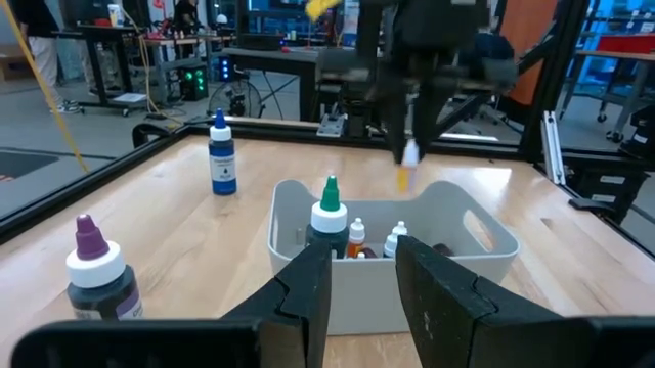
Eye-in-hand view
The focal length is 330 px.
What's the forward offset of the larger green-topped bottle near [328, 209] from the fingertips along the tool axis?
5.2 inches

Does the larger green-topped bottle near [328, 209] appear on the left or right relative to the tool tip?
Left

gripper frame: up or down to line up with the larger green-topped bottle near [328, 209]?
Down

